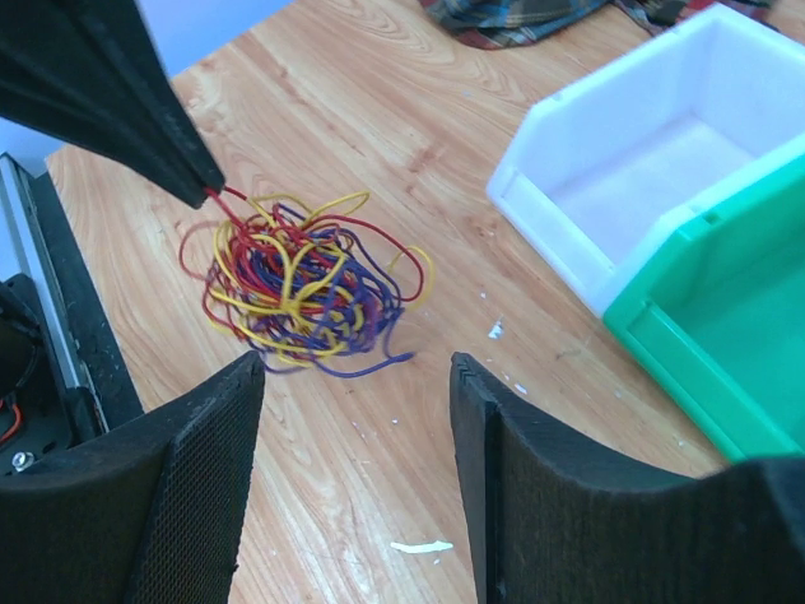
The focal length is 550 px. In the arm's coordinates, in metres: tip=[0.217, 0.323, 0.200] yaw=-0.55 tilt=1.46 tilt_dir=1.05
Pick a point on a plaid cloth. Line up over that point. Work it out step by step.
Plaid cloth: at (494, 21)
Going straight down, the gripper lands at: (444, 517)
Gap right in the image ≈ 0.074 m
Gap up in the image ≈ 0.409 m
Image right, in the arm's axes = (cos(yaw), sin(yaw)) = (cos(-0.55), sin(-0.55)) = (0.853, -0.523)
Image up, in the arm's axes = (-sin(yaw), cos(yaw)) = (0.523, 0.853)
Move = gap right × image right + gap up × image up = 0.074 × (0.853, -0.523) + 0.409 × (0.523, 0.853) = (0.277, 0.310) m
New position = tip + move = (0.217, 0.323) + (0.277, 0.310) = (0.494, 0.633) m
Distance to move = √(0.277² + 0.310²) = 0.416 m
Lined up already (within 0.02 m)? 0.416 ≥ 0.02, so no
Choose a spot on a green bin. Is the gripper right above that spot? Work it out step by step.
Green bin: at (764, 316)
Going straight down, the gripper lands at: (444, 517)
Gap right in the image ≈ 0.192 m
Gap up in the image ≈ 0.099 m
Image right, in the arm's axes = (cos(yaw), sin(yaw)) = (cos(-0.55), sin(-0.55)) = (0.853, -0.523)
Image up, in the arm's axes = (-sin(yaw), cos(yaw)) = (0.523, 0.853)
Move = gap right × image right + gap up × image up = 0.192 × (0.853, -0.523) + 0.099 × (0.523, 0.853) = (0.216, -0.016) m
New position = tip + move = (0.217, 0.323) + (0.216, -0.016) = (0.433, 0.307) m
Distance to move = √(0.216² + (-0.016)²) = 0.217 m
Lined up (within 0.02 m)? 0.217 ≥ 0.02, so no
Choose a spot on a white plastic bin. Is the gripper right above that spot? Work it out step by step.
White plastic bin: at (633, 151)
Going straight down, the gripper lands at: (444, 517)
Gap right in the image ≈ 0.154 m
Gap up in the image ≈ 0.244 m
Image right, in the arm's axes = (cos(yaw), sin(yaw)) = (cos(-0.55), sin(-0.55)) = (0.853, -0.523)
Image up, in the arm's axes = (-sin(yaw), cos(yaw)) = (0.523, 0.853)
Move = gap right × image right + gap up × image up = 0.154 × (0.853, -0.523) + 0.244 × (0.523, 0.853) = (0.259, 0.128) m
New position = tip + move = (0.217, 0.323) + (0.259, 0.128) = (0.476, 0.451) m
Distance to move = √(0.259² + 0.128²) = 0.289 m
Lined up (within 0.02 m)? 0.289 ≥ 0.02, so no
